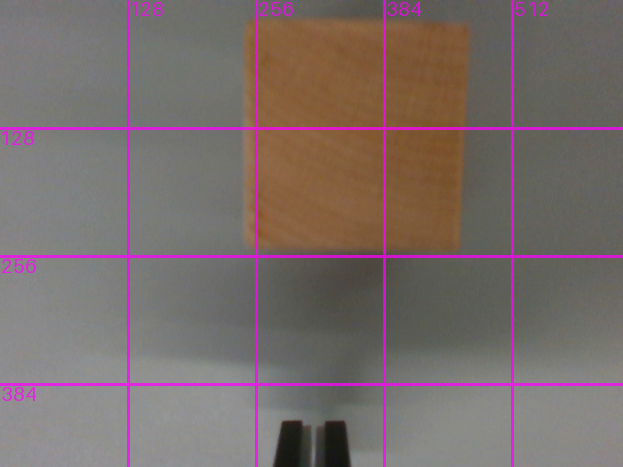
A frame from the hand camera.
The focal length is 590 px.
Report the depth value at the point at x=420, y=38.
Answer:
11.5 centimeters
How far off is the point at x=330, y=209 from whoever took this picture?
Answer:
11.7 centimeters
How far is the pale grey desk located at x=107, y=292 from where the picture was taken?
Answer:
15.8 centimeters
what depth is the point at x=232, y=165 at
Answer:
15.7 centimeters
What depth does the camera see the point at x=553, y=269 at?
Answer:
16.5 centimeters
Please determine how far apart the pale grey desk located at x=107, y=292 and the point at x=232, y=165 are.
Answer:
4.7 centimeters
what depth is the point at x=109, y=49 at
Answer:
15.4 centimeters
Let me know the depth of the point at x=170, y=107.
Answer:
15.6 centimeters
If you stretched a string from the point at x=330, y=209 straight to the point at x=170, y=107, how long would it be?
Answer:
6.3 centimeters
